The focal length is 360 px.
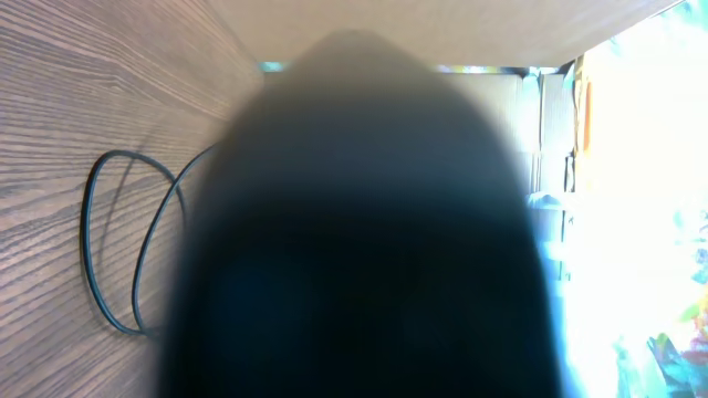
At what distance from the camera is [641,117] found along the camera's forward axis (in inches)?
37.94

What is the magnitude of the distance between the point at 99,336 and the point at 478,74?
3.150 feet

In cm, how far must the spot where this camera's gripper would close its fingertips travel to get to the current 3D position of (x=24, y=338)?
24.9

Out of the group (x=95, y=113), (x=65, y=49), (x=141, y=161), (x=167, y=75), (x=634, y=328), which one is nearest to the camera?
(x=65, y=49)

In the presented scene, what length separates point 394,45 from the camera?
778 millimetres

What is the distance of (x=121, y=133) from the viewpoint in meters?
0.325

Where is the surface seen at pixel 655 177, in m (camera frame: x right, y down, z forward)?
(0.831, -0.063, 0.982)

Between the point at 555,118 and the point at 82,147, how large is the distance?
1.035 m

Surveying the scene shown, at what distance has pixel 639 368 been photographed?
1066 millimetres

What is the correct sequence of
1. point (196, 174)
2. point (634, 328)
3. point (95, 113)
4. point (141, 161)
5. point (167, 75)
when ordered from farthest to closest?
point (634, 328) > point (196, 174) > point (167, 75) > point (141, 161) > point (95, 113)

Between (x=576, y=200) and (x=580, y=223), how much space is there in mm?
67

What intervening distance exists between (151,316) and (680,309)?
4.452 ft

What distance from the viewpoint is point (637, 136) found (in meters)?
0.968

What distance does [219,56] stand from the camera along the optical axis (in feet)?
1.933

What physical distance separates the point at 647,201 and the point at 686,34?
0.453 metres

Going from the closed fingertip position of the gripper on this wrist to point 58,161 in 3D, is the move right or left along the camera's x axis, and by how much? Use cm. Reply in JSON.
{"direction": "left", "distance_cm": 20.9}

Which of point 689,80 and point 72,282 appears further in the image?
point 689,80

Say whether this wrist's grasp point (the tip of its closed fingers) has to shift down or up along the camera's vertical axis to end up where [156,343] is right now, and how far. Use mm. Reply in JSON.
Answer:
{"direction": "down", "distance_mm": 115}

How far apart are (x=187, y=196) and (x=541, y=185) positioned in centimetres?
89.9

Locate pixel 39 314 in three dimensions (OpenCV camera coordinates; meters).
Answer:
(-0.208, 0.075, 0.234)

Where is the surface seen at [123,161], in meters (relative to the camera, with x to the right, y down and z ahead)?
(-0.212, -0.035, 0.326)

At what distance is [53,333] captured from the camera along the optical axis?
245mm

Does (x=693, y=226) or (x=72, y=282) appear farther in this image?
(x=693, y=226)

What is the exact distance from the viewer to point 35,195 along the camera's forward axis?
0.233m

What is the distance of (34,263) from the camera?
0.231 m

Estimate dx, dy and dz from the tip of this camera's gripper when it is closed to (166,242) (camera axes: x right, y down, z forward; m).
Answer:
(-0.212, 0.014, 0.308)

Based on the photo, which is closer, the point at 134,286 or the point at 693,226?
the point at 134,286
